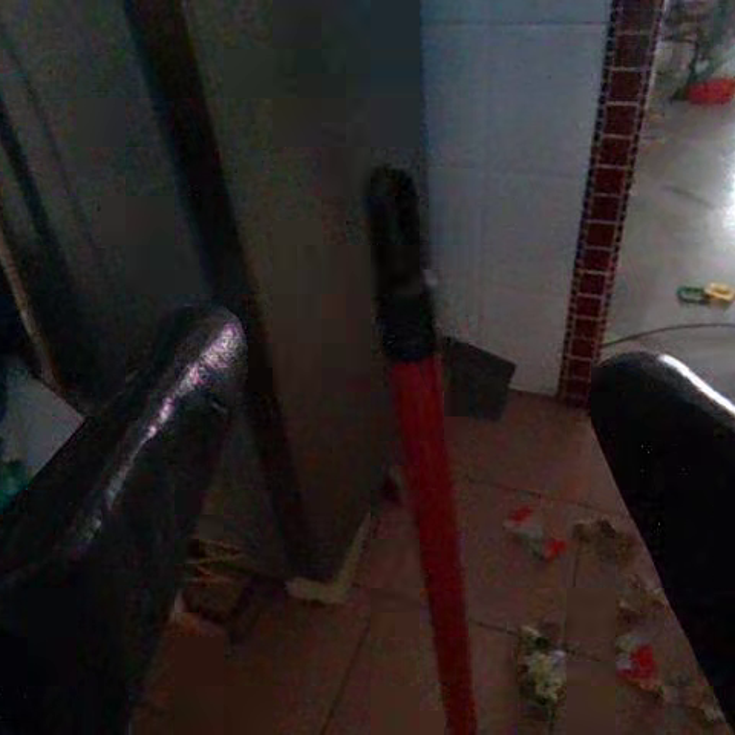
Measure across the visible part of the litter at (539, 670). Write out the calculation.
Real size ≈ 6.6 cm
Edge pixels: (518, 670), (565, 670)
Size in the image = 565 − 518 = 47 px
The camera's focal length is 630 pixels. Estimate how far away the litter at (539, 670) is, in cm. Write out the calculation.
Distance = focal length × real size ÷ size in the image = 630 × 6.6 ÷ 47 = 88.5 cm
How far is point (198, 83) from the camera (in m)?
0.516
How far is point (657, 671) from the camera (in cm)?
87.8
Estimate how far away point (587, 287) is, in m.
1.182
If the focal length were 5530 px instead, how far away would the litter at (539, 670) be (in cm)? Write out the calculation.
Distance = focal length × real size ÷ size in the image = 5530 × 6.6 ÷ 47 = 776.6 cm
